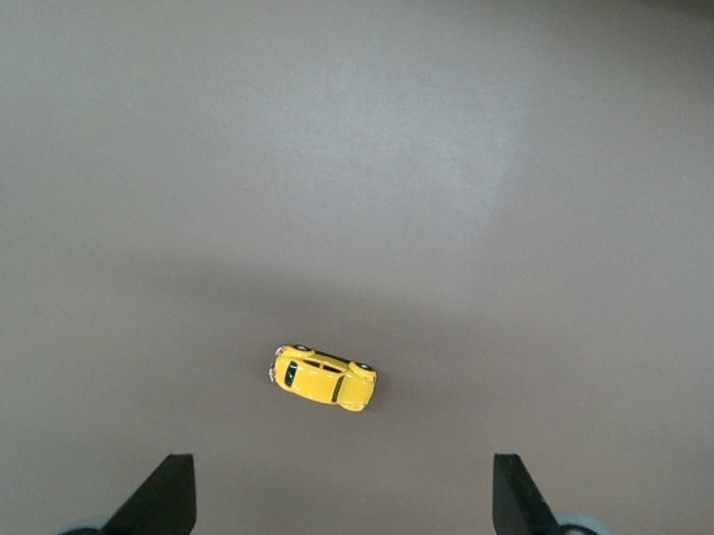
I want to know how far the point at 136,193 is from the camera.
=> Maybe 52.4 cm.
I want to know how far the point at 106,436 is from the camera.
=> Maybe 55.3 cm.
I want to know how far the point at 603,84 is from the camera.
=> Maybe 50.4 cm.
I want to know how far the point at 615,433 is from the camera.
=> Maybe 54.5 cm.
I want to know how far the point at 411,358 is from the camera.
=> Maybe 53.9 cm.
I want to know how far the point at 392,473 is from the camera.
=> Maybe 55.4 cm.
